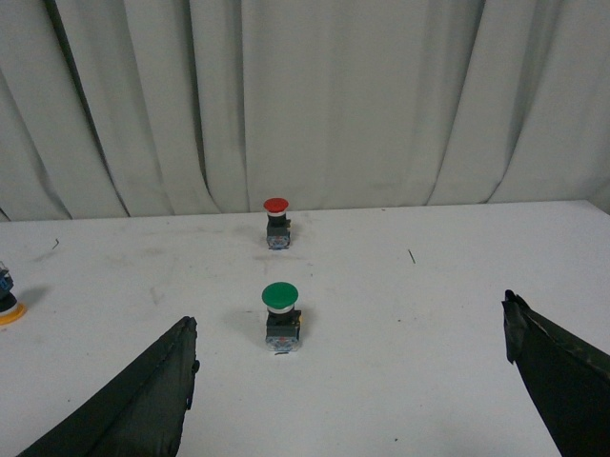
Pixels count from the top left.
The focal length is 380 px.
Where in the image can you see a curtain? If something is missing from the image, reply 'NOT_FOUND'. x=333, y=104
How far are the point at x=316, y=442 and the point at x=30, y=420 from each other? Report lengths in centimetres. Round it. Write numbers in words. twenty-eight centimetres
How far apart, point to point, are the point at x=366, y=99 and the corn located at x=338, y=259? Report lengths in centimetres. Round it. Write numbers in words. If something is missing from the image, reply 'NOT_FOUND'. NOT_FOUND
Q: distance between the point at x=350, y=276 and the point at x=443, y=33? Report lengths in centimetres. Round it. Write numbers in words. thirty-seven centimetres
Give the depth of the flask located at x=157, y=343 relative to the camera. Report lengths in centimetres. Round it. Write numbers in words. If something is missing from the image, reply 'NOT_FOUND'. NOT_FOUND
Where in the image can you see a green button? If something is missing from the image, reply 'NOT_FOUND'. x=282, y=315
